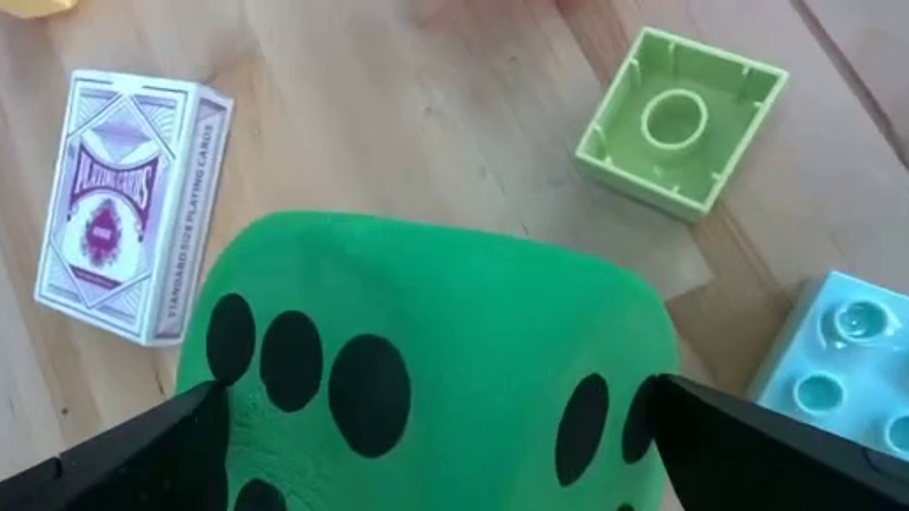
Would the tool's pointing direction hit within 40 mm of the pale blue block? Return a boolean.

False

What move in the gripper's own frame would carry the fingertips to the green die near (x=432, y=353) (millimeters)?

Left 6 mm, up 23 mm, back 25 mm.

